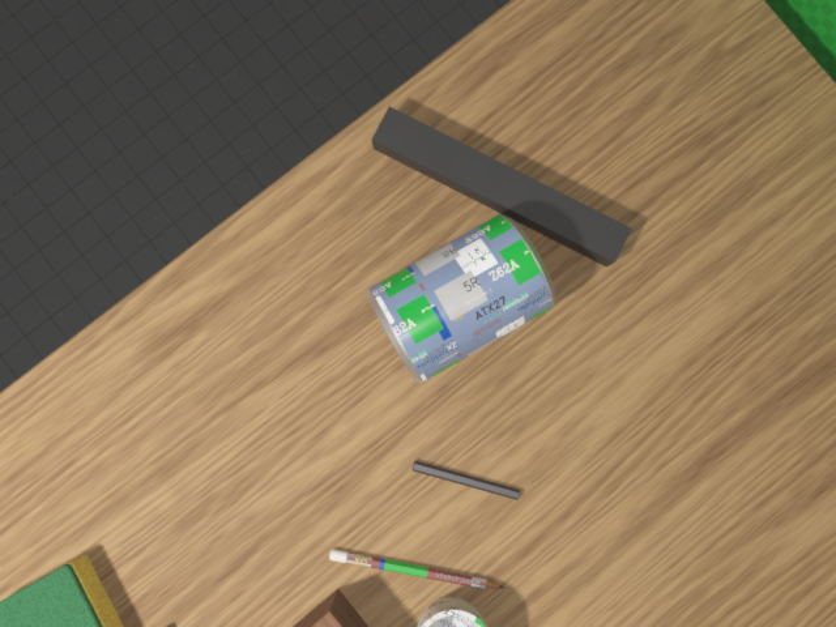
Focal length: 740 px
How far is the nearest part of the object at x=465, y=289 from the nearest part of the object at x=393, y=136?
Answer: 1.2 centimeters
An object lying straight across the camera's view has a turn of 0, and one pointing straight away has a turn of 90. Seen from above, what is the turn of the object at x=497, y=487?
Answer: 15 degrees
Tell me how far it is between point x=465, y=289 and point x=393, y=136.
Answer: 13.5 centimeters
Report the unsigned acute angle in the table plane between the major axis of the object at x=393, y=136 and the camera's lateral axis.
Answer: 27 degrees
